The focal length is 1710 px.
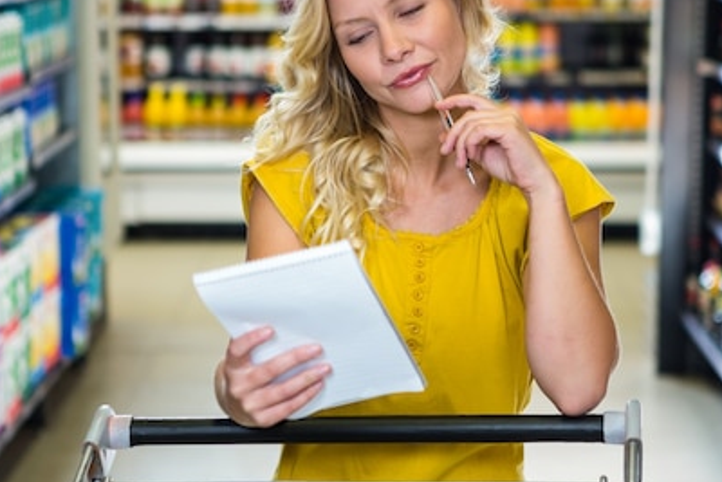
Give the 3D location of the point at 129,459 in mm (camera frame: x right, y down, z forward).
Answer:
(-749, 705, 5524)

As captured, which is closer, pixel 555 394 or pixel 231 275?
pixel 231 275

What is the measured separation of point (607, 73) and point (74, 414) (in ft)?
15.5

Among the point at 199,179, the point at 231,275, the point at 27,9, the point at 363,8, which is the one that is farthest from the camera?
the point at 199,179

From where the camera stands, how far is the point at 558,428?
6.69ft

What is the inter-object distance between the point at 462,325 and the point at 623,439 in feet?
0.96

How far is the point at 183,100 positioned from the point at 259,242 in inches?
298

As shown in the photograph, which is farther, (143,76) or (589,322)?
(143,76)

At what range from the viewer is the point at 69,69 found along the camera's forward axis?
6.95 metres

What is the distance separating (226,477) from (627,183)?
14.8 feet

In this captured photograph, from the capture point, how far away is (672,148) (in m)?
6.44

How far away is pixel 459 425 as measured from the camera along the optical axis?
2.04 meters

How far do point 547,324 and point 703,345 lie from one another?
409 cm

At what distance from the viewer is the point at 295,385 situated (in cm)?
197

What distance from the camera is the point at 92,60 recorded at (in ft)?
22.9

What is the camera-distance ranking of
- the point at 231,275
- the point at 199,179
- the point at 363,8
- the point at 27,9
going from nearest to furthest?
the point at 231,275, the point at 363,8, the point at 27,9, the point at 199,179

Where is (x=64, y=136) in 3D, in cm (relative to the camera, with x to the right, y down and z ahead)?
(-118, -42, 678)

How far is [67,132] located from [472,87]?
473 centimetres

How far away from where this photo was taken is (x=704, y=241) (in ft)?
21.8

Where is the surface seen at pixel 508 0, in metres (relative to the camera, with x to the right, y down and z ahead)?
(0.83, -1.35, 9.57)

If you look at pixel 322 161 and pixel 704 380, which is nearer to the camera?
pixel 322 161

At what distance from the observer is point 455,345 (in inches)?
88.6

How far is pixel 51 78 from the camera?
6740 mm
